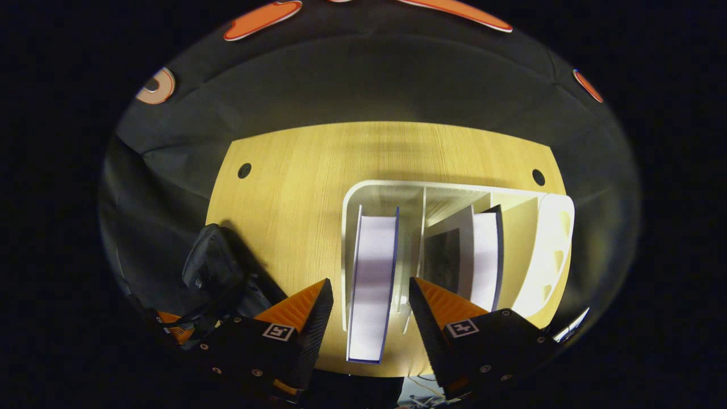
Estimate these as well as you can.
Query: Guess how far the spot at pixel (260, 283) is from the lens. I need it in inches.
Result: 12.8
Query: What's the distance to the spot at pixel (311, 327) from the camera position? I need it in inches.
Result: 3.3
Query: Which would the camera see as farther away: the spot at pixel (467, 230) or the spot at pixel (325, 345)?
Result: spot at pixel (325, 345)
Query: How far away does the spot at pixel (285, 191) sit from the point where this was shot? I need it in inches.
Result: 16.3
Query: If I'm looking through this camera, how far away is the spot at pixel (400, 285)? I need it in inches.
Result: 12.6
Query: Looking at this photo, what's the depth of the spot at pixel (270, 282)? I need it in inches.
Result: 13.7
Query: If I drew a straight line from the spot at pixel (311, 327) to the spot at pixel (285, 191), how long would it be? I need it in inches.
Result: 15.4
